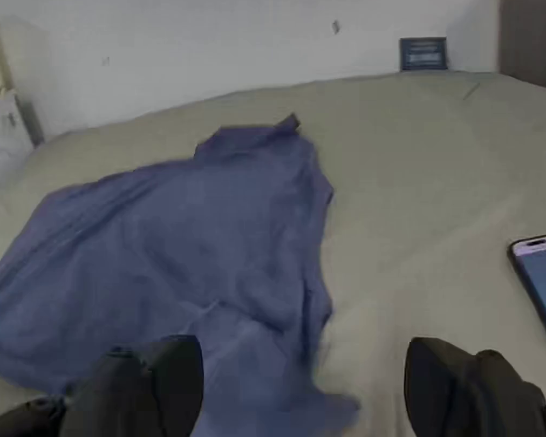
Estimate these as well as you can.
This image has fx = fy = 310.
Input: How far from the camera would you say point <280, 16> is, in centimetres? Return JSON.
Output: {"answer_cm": 93.5}
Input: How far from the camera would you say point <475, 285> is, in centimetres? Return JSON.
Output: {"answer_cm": 24.8}
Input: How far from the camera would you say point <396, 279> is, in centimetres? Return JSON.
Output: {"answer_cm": 28.3}
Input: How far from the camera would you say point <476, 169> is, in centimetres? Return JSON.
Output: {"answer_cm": 37.4}
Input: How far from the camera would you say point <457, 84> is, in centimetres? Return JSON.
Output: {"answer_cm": 68.9}
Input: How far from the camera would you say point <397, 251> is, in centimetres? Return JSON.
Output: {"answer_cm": 30.7}
